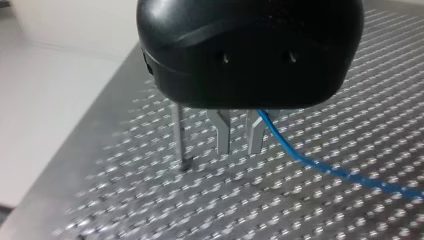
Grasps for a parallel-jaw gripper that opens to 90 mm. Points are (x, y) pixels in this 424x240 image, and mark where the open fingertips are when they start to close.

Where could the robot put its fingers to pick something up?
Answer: [[287, 164], [306, 148]]

